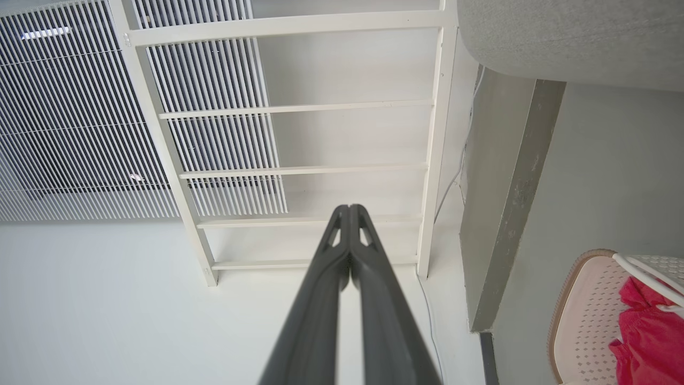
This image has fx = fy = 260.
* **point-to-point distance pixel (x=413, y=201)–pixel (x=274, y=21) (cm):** 81.7
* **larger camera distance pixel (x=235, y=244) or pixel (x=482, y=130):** pixel (x=235, y=244)
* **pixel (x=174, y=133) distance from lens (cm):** 81.0
